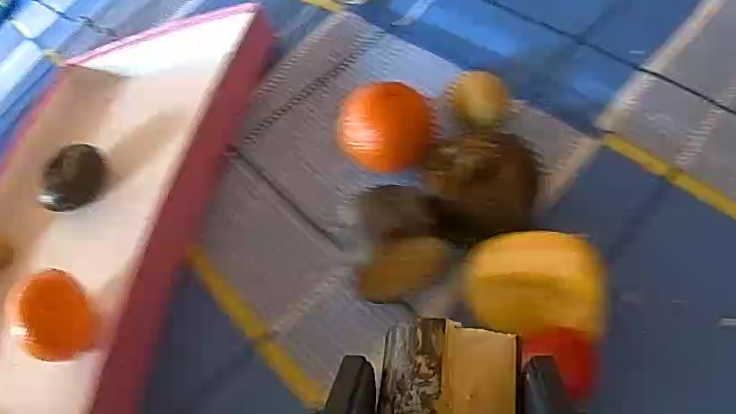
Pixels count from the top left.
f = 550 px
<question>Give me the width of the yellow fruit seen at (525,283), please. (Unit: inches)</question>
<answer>I'd put it at 1.3 in.</answer>
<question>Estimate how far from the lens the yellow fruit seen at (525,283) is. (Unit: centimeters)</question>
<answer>It's roughly 17.2 cm from the lens.</answer>
